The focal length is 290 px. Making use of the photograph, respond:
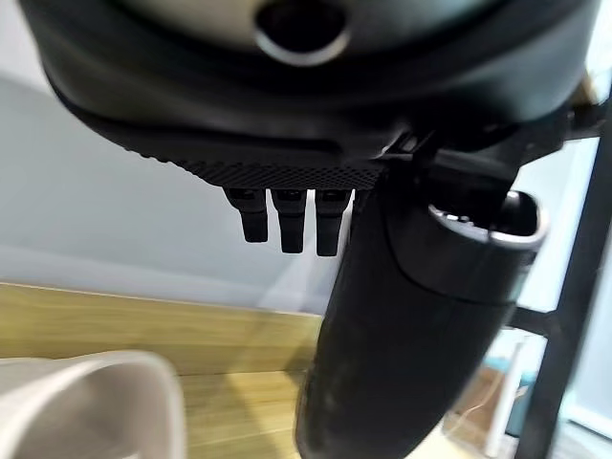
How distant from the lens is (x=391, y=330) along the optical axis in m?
0.063

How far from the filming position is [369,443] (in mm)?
78

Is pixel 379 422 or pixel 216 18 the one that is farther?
pixel 379 422

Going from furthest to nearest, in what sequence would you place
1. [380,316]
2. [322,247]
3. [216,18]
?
[322,247] > [380,316] > [216,18]

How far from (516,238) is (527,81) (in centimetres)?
2.7

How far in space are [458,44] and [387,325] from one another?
0.172ft

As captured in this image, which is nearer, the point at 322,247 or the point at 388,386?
the point at 388,386

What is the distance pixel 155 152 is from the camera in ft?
0.222

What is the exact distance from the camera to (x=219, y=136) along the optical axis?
6.1 cm

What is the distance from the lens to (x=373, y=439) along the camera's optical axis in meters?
0.077

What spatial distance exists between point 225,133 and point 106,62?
2.1 cm

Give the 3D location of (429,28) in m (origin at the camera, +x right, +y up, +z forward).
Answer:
(0.016, 0.031, 0.043)

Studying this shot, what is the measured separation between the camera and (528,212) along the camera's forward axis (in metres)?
0.062

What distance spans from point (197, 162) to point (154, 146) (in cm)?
1.0

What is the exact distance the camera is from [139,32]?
44mm

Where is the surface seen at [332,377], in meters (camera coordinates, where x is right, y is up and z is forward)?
(0.003, -0.035, 0.075)

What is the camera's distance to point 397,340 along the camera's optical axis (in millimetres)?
63

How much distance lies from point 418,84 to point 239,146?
0.038 m

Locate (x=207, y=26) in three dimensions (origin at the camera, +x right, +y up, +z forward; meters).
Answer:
(-0.017, 0.033, 0.044)

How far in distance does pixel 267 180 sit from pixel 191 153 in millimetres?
24

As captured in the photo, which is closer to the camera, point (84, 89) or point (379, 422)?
point (84, 89)

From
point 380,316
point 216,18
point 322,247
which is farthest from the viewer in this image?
point 322,247

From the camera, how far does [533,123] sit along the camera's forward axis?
0.055 metres
